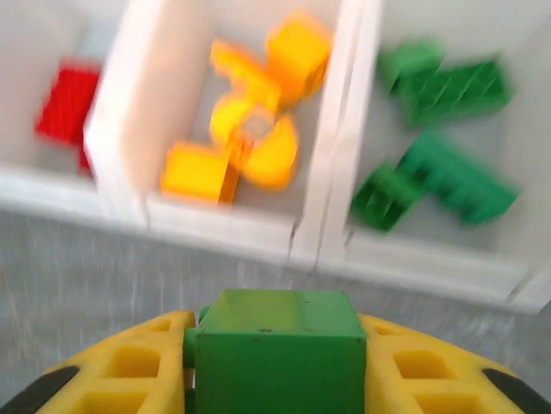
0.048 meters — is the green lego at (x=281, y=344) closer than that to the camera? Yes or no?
no
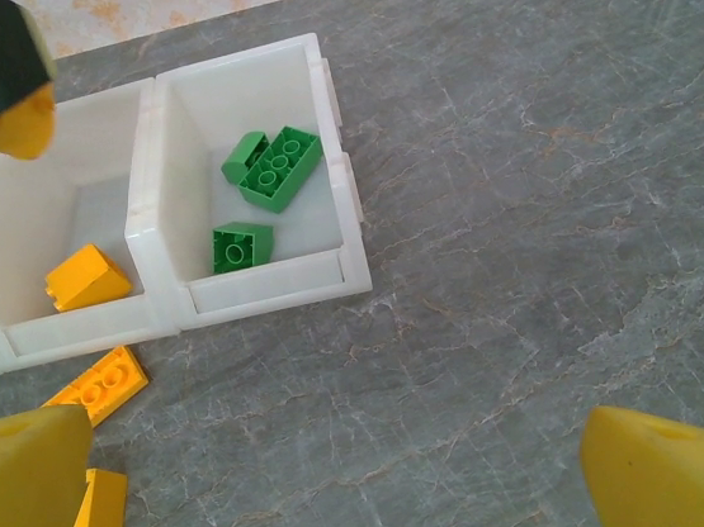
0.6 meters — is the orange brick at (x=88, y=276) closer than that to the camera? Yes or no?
yes
